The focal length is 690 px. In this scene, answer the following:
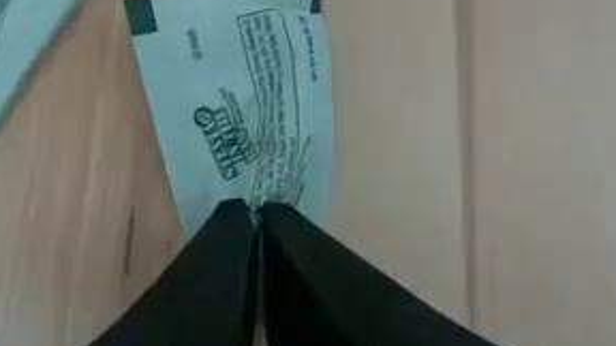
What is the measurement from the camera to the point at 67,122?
0.338 ft

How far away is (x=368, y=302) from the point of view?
75 mm

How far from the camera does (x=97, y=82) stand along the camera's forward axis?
0.345 feet

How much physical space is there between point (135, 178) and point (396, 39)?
0.047 metres

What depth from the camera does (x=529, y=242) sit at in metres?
0.110

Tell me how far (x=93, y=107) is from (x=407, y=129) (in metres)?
0.049

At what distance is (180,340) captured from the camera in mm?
64

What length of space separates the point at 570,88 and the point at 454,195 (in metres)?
0.027

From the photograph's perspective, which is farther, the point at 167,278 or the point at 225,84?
the point at 225,84

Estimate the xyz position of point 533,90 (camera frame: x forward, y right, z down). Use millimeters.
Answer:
(115, 35, -13)

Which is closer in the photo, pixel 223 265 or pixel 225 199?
pixel 223 265

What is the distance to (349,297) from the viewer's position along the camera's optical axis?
76 millimetres

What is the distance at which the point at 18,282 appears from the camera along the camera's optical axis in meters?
0.097

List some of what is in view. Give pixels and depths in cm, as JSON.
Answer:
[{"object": "packet", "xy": [244, 105], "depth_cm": 10.7}]

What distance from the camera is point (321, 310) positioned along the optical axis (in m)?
0.073

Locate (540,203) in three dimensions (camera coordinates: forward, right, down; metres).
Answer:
(0.112, 0.034, 0.004)
